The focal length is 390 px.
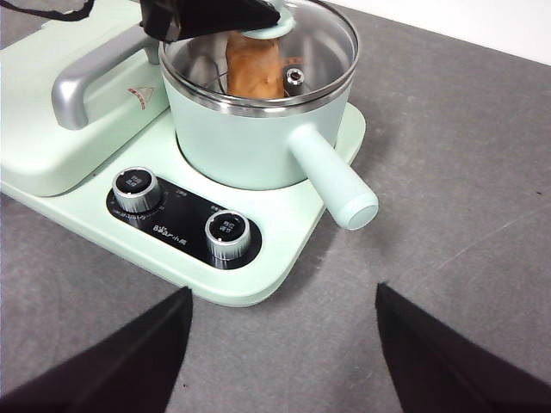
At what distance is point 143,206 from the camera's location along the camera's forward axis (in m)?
0.306

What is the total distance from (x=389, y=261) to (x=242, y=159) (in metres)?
0.170

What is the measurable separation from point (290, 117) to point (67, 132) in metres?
0.183

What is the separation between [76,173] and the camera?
31.6 cm

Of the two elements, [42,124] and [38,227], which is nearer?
[42,124]

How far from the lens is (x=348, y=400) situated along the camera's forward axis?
0.944 ft

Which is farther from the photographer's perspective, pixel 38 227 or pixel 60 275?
pixel 38 227

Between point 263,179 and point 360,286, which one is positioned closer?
point 263,179

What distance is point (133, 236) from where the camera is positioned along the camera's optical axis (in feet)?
0.979

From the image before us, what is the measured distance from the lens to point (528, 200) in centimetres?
42.3

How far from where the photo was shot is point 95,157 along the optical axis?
328mm

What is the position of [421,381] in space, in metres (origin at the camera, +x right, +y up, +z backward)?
(0.032, -0.040, -0.089)

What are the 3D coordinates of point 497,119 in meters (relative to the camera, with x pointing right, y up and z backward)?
(0.279, 0.112, -0.508)

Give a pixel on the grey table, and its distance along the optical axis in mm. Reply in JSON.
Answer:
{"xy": [448, 216], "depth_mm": 402}

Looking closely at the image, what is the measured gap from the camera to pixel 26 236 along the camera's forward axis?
356 mm

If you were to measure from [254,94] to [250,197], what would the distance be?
3.34 inches

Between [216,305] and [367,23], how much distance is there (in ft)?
1.762

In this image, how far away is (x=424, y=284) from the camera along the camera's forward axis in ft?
1.155
